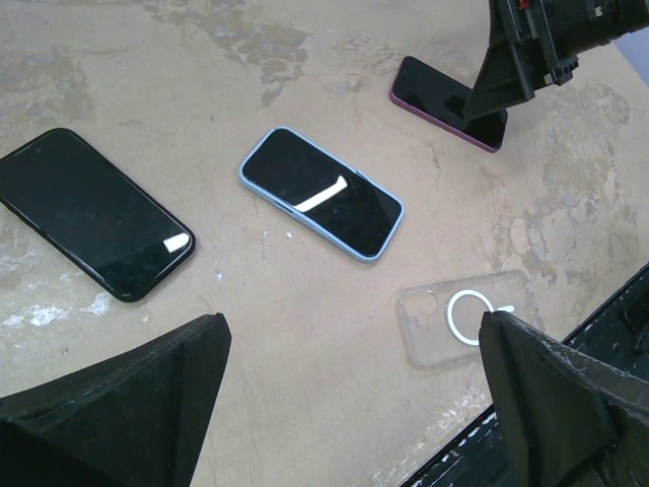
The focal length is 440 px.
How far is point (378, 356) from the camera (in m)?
0.383
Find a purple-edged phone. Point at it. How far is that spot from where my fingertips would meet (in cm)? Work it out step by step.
Where the fingertips would meet: pixel (355, 321), depth ≈ 14.8 cm
Purple-edged phone: pixel (427, 91), depth ≈ 50.4 cm
Forward = object depth - fingertip depth = 50.4 - 14.8 = 35.6 cm
Right of the fingertips ≈ 6.4 cm
Down from the fingertips ≈ -20.6 cm
Total distance = √(forward² + right² + down²) = √(35.6² + 6.4² + (-20.6)²) = 41.6 cm
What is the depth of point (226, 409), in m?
0.330
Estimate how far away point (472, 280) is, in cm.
44.1
